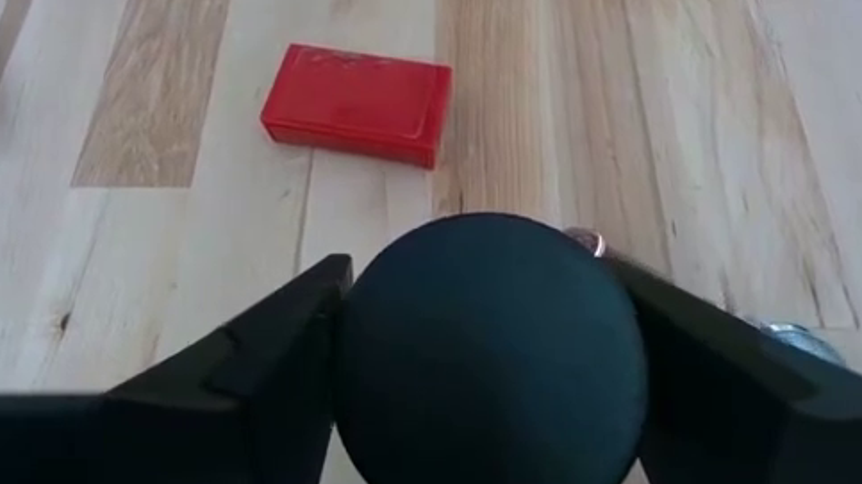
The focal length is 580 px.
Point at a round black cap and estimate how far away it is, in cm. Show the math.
Position in the image: (491, 368)
Edges: (338, 357), (643, 357)
Apparent span = 643 - 338 = 305 px
Physical span ≈ 4.2 cm
Depth = focal length · physical span / apparent span = 580 · 4.2 / 305 = 8.0 cm
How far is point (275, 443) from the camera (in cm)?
6.7
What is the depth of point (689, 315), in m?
0.079
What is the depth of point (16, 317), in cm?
19.3
